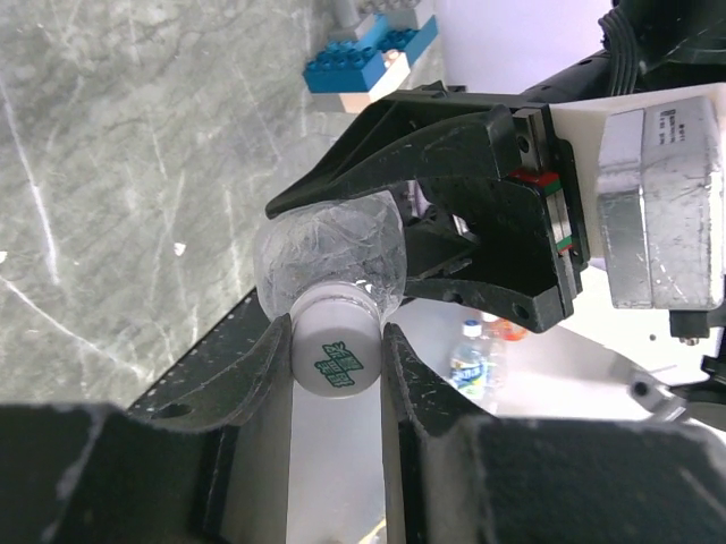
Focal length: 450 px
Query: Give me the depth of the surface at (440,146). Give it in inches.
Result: 5.9in
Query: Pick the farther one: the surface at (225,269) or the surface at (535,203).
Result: the surface at (225,269)
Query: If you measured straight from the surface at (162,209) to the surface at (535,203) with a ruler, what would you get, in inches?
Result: 9.8in
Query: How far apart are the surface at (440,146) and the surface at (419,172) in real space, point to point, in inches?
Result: 0.6in
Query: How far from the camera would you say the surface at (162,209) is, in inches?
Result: 12.0in
